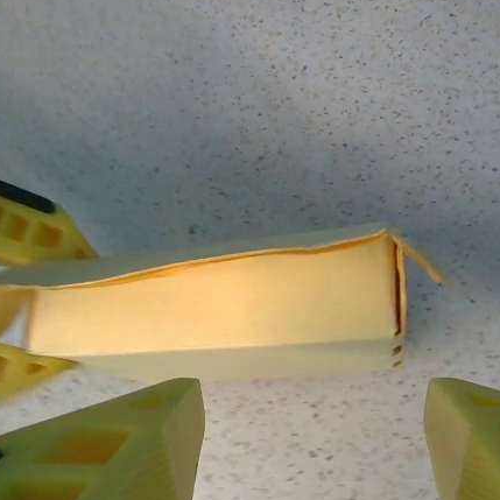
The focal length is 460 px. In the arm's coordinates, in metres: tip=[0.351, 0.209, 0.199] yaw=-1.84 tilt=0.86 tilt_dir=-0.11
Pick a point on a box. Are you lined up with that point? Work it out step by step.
Box: pixel (225, 302)
Spot straight below the gripper: (372, 411)
Offset right in the picture ≈ -0.042 m
Offset up in the picture ≈ 0.035 m
Picture right, in the arm's axes = (cos(yaw), sin(yaw)) = (cos(-1.84), sin(-1.84)) = (-0.266, -0.964)
Picture up, in the arm's axes = (-sin(yaw), cos(yaw)) = (0.964, -0.266)
Move = offset right × picture right + offset up × picture up = -0.042 × (-0.266, -0.964) + 0.035 × (0.964, -0.266) = (0.045, 0.031) m
Goal = tip + move = (0.351, 0.209) + (0.045, 0.031) = (0.396, 0.240) m
Distance to move = √(0.045² + 0.031²) = 0.055 m
Lined up (within 0.02 m)? 0.055 ≥ 0.02, so no
